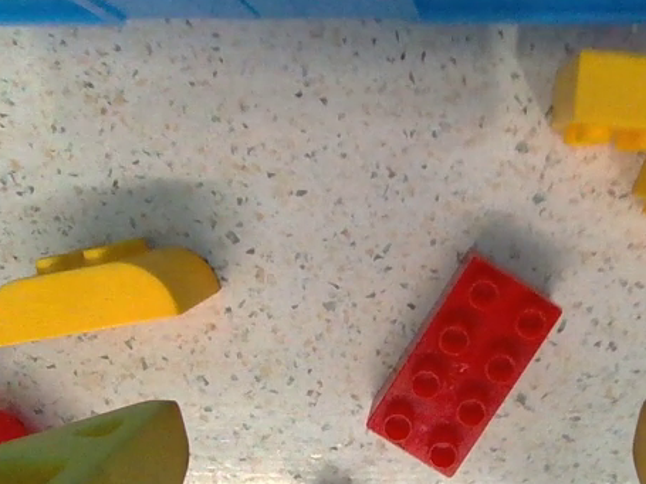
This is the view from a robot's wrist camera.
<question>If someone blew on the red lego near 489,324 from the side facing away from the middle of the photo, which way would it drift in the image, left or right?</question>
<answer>left</answer>
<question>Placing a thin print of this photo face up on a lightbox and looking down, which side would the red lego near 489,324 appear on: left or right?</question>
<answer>right</answer>
